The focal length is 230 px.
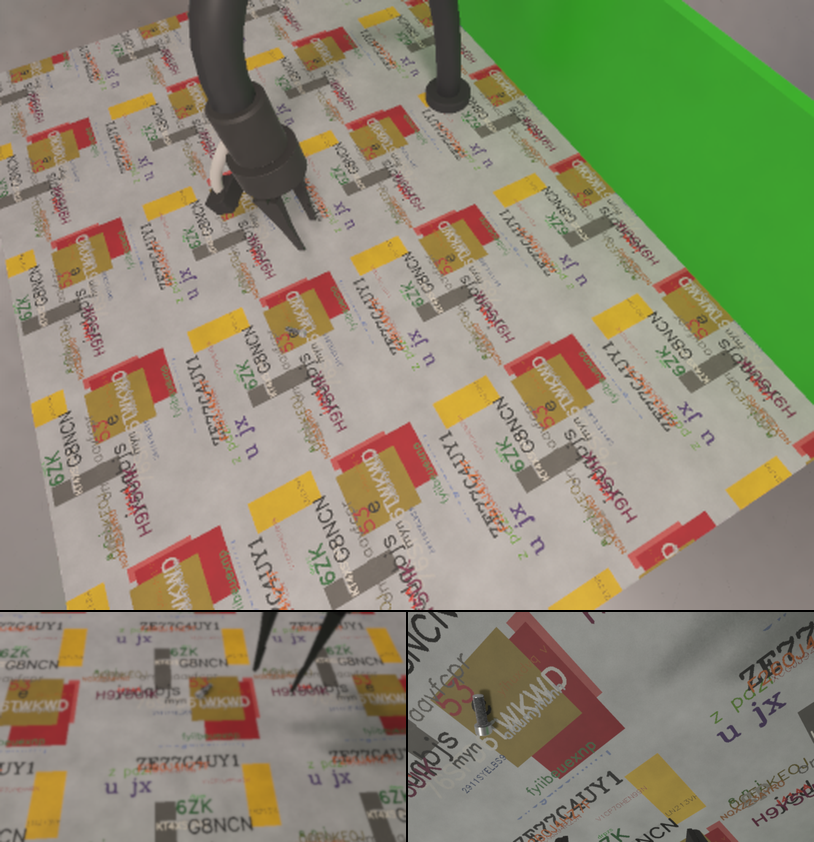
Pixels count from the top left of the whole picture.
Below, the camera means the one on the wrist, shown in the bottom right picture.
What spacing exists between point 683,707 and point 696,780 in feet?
0.27

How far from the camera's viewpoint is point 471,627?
16.7cm

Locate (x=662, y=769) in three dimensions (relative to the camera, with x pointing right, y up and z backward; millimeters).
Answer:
(50, -41, -228)

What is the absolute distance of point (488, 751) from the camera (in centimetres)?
21.0

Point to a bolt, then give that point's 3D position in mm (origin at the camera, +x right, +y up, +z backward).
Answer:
(481, 716), at (-103, 8, -186)

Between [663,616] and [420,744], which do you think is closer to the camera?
[663,616]

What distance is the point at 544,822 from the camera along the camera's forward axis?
0.25 meters

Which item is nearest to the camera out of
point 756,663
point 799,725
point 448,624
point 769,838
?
point 448,624

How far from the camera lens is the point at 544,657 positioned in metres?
0.18

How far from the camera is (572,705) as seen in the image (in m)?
0.20

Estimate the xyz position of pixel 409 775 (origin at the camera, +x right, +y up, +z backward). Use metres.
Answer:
(-0.186, -0.044, -0.216)

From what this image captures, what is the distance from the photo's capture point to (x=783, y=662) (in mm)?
190

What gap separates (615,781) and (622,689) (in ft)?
0.31

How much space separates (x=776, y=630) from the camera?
0.18 metres

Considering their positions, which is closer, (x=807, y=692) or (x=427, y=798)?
(x=807, y=692)

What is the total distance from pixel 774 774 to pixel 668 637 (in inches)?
7.10

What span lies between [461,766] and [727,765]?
0.25 metres

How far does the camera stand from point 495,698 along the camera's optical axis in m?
0.19
